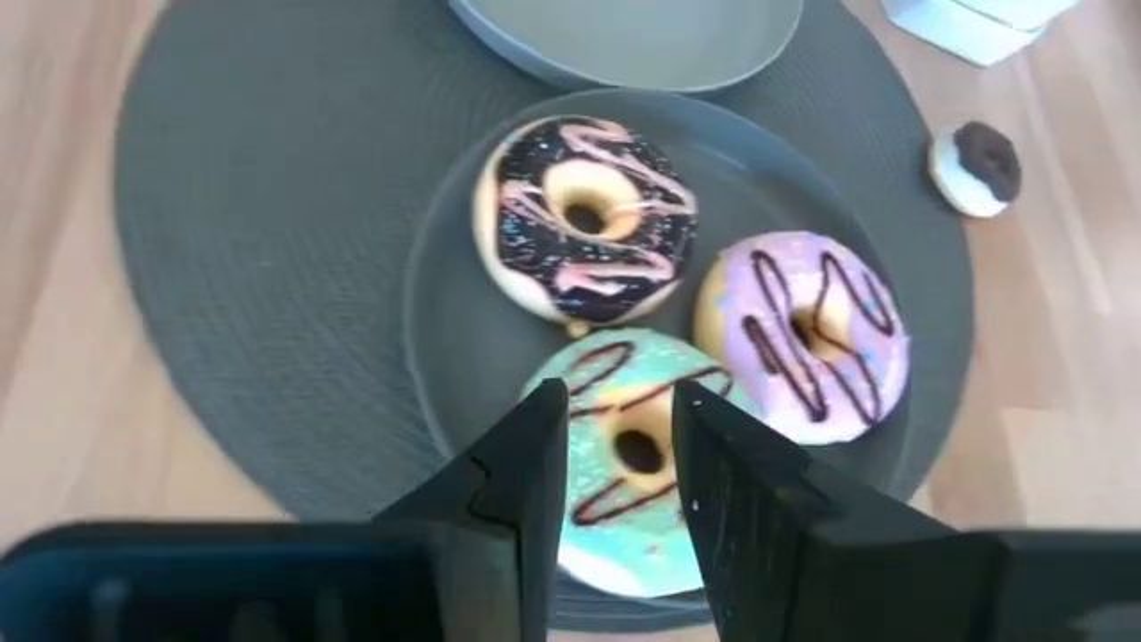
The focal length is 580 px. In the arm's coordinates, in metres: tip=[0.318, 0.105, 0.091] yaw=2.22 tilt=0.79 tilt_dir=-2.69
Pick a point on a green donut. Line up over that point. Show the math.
Green donut: at (628, 468)
Spot straight below the gripper: (541, 488)
Gap right in the picture: about 0.020 m
Gap up in the picture: about 0.001 m
Picture right, in the arm's axes = (cos(yaw), sin(yaw)) = (cos(2.22), sin(2.22)) = (-0.605, 0.797)
Picture up, in the arm's axes = (-sin(yaw), cos(yaw)) = (-0.797, -0.605)
Move = gap right * picture right + gap up * picture up = 0.020 * (-0.605, 0.797) + 0.001 * (-0.797, -0.605) = (-0.013, 0.015) m
Target = tip + move = (0.318, 0.105) + (-0.013, 0.015) = (0.305, 0.120) m
Length of the move = sqrt((-0.013)^2 + 0.015^2) = 0.01985 m
Lined up before the move (within 0.02 m)? 0.01985 < 0.02, so yes
